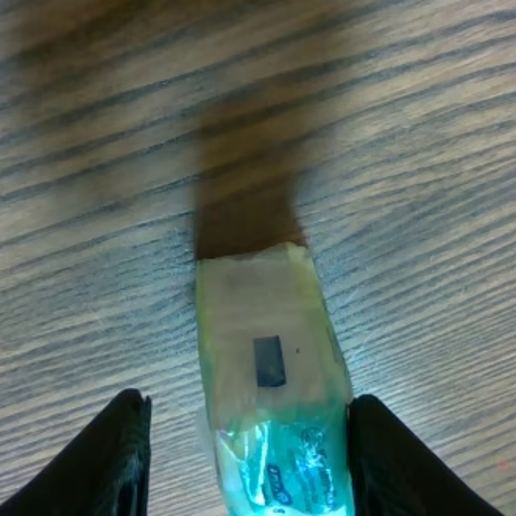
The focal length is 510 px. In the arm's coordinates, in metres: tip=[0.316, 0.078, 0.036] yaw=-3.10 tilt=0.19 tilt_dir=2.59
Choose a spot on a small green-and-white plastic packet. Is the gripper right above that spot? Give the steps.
Small green-and-white plastic packet: at (276, 384)
Where the gripper would land: (262, 419)
Error right in the picture ≈ 0.002 m
Error up in the picture ≈ 0.007 m
Picture right, in the arm's axes = (cos(yaw), sin(yaw)) = (cos(-3.10), sin(-3.10)) = (-0.999, -0.042)
Picture up, in the arm's axes = (-sin(yaw), cos(yaw)) = (0.042, -0.999)
Move = error right · picture right + error up · picture up = 0.002 · (-0.999, -0.042) + 0.007 · (0.042, -0.999) = (-0.002, -0.007) m
Target = tip + move = (0.316, 0.078) + (-0.002, -0.007) = (0.314, 0.071) m
Length of the move = √((-0.002)² + (-0.007)²) = 0.007 m
Lined up (within 0.02 m)? 0.007 < 0.02, so yes
